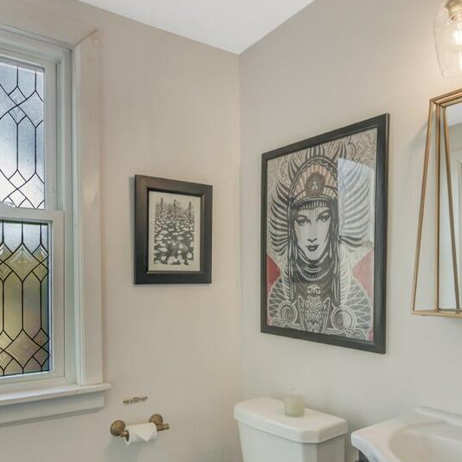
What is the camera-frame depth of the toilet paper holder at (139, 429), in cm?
175.6
